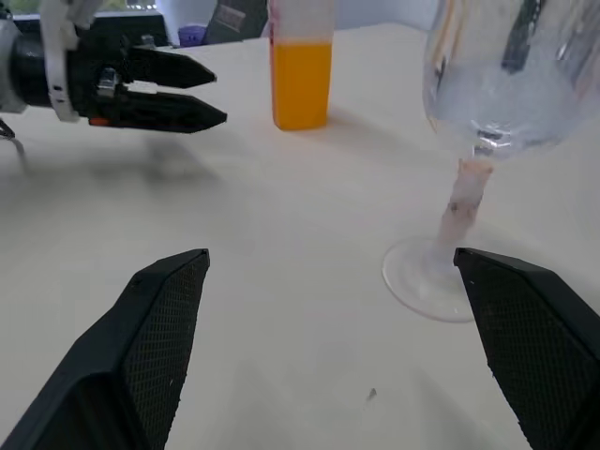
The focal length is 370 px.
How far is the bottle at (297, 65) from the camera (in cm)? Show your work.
True size ~ 5.6 cm
Opposite edges: (271, 65), (331, 65)
Size in pixels = 331 - 271 = 60 px
Depth = focal length * true size / size in pixels = 370 * 5.6 / 60 = 34.5 cm
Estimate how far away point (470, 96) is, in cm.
14.6
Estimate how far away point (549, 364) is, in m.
0.066
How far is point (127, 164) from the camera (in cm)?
31.3
